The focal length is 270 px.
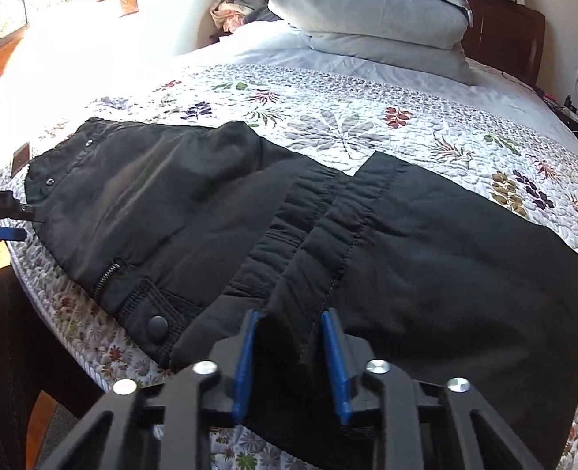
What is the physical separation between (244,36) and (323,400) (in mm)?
1314

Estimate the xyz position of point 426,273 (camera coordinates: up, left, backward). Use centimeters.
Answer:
(-1.9, -6.9, -12.3)

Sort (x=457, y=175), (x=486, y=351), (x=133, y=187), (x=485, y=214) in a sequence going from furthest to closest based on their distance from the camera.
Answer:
1. (x=457, y=175)
2. (x=133, y=187)
3. (x=485, y=214)
4. (x=486, y=351)

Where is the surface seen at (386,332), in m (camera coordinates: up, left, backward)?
(-0.044, -0.045, -0.113)

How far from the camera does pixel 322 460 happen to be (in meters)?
0.094

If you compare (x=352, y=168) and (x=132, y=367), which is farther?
(x=352, y=168)

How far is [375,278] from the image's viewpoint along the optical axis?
0.415 feet

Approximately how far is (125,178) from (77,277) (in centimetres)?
11.8

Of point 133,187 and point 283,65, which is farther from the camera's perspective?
point 283,65

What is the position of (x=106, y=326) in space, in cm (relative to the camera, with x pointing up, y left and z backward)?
(-7.9, 16.3, -19.2)

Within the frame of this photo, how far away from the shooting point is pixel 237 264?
0.177 metres

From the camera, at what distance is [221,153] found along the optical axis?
0.268 metres

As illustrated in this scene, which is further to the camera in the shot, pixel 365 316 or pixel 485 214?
pixel 485 214

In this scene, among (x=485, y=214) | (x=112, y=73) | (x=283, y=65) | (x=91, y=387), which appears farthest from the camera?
(x=112, y=73)

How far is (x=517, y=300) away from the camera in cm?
10.5

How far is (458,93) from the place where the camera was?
24.07 inches

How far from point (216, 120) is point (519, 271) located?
0.467 m

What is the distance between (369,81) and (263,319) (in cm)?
70.7

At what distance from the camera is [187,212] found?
0.219 m

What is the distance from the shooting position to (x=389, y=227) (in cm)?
14.2

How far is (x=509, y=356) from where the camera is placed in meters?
0.092

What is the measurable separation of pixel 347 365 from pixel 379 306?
0.050 meters

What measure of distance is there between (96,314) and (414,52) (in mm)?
1034
